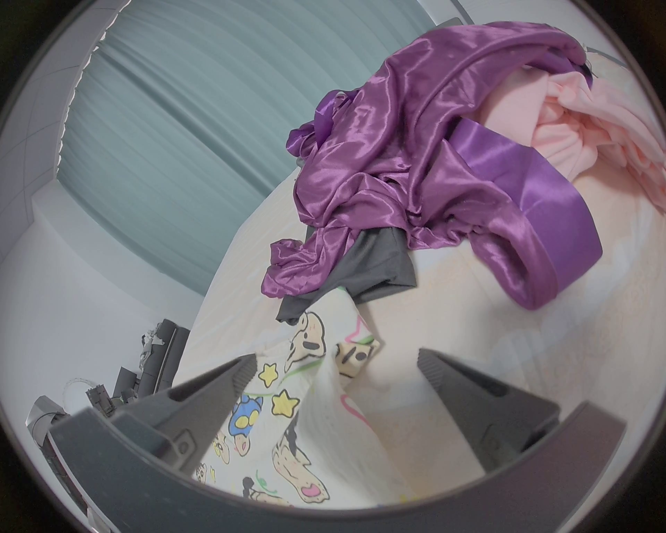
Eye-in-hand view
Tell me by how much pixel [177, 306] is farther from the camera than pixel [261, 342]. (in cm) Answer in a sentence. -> Measured from the camera, pixel [177, 306] sits behind pixel [261, 342] by 140.2 centimeters.
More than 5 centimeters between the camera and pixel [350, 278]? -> yes
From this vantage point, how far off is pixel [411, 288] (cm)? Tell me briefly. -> The picture puts pixel [411, 288] at a depth of 10.9 centimeters.
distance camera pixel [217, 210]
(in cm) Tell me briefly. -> Pixel [217, 210] has a depth from the camera of 128.1 centimeters.
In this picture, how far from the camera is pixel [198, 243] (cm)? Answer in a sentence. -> The estimated depth of pixel [198, 243] from the camera is 145.8 centimeters.
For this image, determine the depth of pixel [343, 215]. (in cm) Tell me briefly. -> The picture puts pixel [343, 215] at a depth of 13.8 centimeters.
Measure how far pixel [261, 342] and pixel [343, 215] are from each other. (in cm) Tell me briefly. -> The straight-line distance between pixel [261, 342] and pixel [343, 215] is 16.0 centimeters.
